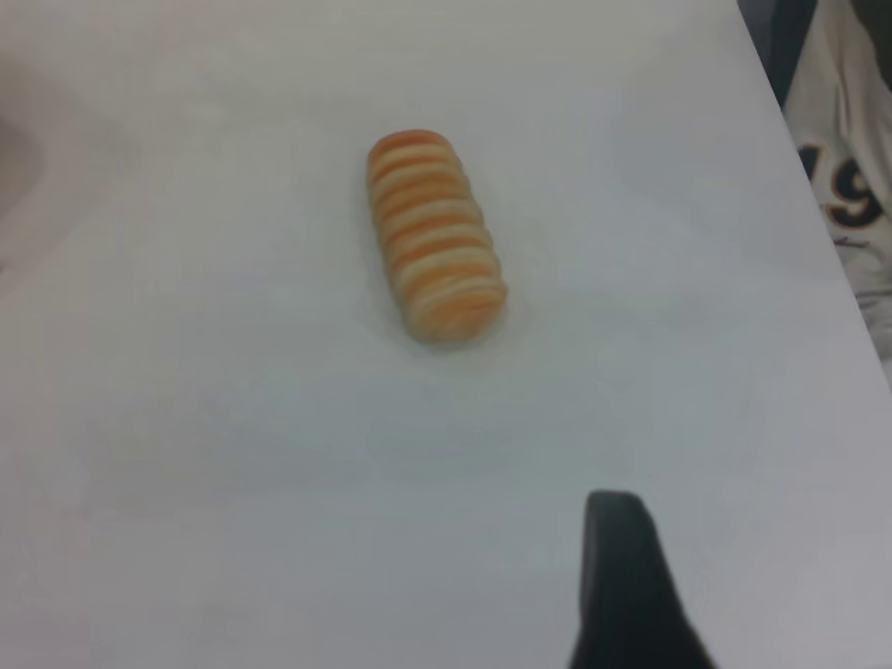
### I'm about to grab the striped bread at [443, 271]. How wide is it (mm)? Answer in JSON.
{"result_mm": 61}

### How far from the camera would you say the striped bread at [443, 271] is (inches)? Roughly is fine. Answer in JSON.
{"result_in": 18}

